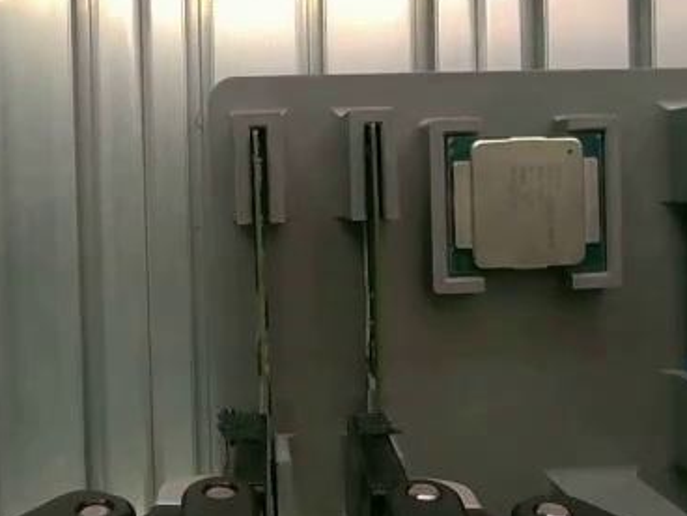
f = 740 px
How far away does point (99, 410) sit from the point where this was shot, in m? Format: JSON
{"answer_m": 0.259}
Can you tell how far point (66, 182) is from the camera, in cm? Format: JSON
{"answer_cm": 25.0}
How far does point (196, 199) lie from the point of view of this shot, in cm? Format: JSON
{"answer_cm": 25.8}
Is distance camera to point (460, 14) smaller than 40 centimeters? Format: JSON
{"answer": true}
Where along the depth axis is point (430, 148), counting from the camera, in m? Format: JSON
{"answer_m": 0.248}
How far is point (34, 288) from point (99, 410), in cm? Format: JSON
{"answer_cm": 4.9}
